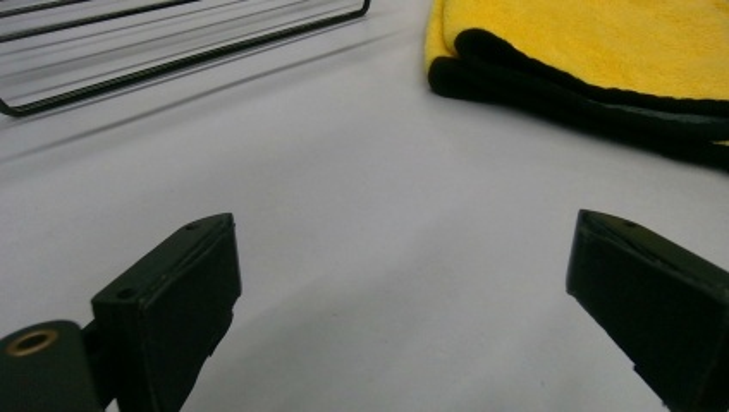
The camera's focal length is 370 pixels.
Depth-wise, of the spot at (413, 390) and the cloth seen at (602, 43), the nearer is the spot at (413, 390).
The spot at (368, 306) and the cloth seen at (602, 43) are 214 millimeters apart.
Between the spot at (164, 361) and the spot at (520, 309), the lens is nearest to the spot at (164, 361).
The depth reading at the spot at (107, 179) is 148 millimeters.
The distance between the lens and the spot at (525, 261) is 145 millimeters.
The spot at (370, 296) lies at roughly 131 millimeters from the camera.
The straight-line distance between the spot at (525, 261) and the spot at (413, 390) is 67 millimeters.
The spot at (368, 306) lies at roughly 129 millimeters from the camera.
